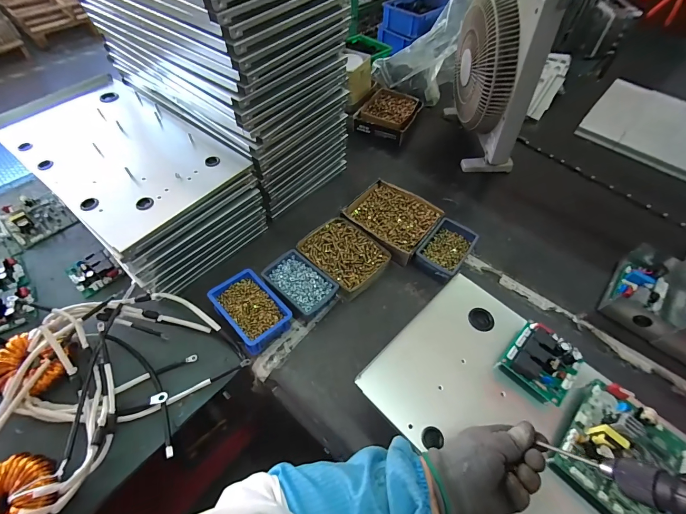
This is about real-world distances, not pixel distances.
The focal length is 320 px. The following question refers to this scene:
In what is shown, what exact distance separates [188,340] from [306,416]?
266mm

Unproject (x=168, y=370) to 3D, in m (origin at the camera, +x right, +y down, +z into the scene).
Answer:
(-0.319, 0.208, 0.592)

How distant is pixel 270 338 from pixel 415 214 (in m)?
0.473

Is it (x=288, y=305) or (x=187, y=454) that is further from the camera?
(x=187, y=454)

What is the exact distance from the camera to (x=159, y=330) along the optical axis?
620 mm

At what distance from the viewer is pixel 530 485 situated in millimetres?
341

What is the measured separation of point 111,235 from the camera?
537 millimetres

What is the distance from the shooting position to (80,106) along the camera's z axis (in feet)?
2.493

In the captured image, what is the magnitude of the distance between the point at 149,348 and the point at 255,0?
2.027 ft

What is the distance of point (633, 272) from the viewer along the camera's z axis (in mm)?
787

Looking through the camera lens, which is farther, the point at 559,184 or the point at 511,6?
the point at 559,184

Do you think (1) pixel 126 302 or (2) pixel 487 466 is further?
(1) pixel 126 302

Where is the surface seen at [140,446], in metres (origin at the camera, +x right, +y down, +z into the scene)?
(-0.331, 0.310, 0.526)

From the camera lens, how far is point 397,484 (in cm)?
32.1

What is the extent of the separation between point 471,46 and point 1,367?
50.41 inches

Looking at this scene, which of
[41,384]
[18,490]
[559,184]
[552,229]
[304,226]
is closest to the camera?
[18,490]

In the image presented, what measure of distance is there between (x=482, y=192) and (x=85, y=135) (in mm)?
1083

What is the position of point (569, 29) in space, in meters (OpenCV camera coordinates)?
(1.162, -1.165, 1.653)

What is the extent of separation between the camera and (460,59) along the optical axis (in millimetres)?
1013

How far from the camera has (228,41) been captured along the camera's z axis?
0.495 meters

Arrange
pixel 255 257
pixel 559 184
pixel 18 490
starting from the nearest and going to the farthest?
pixel 18 490 < pixel 255 257 < pixel 559 184

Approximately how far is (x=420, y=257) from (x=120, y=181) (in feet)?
2.051

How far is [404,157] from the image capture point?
105.1 cm
